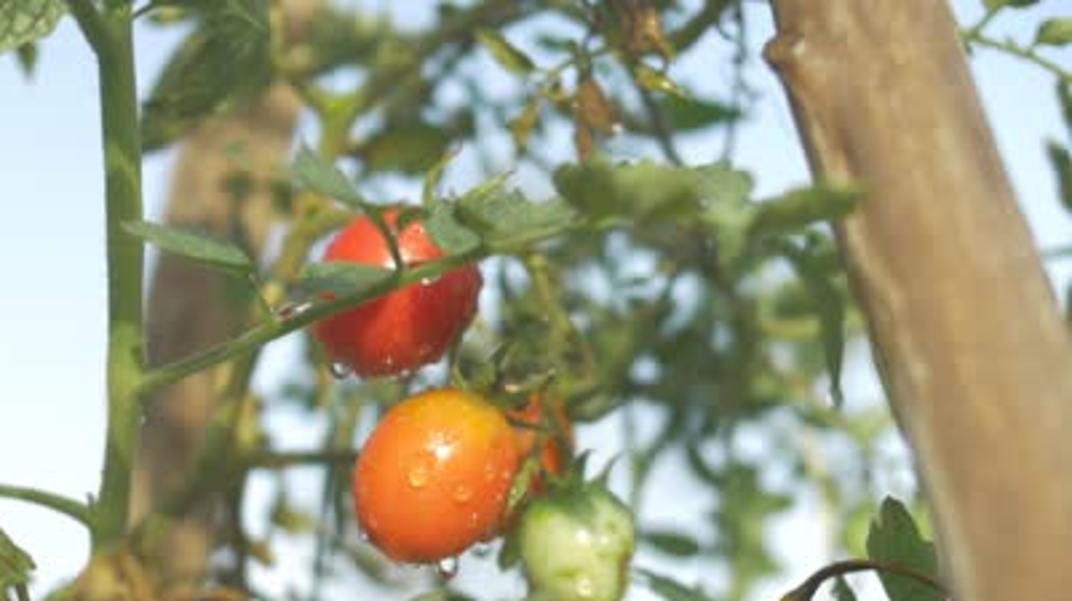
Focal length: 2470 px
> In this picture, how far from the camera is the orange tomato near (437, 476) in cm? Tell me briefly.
In this image, the depth of the orange tomato near (437, 476) is roughly 65.9 cm.
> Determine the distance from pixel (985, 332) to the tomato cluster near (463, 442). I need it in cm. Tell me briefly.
A straight line from pixel (985, 332) to the tomato cluster near (463, 442) would be 21.8 cm long.
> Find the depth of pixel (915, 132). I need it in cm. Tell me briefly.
In camera coordinates, pixel (915, 132) has a depth of 49.0 cm.
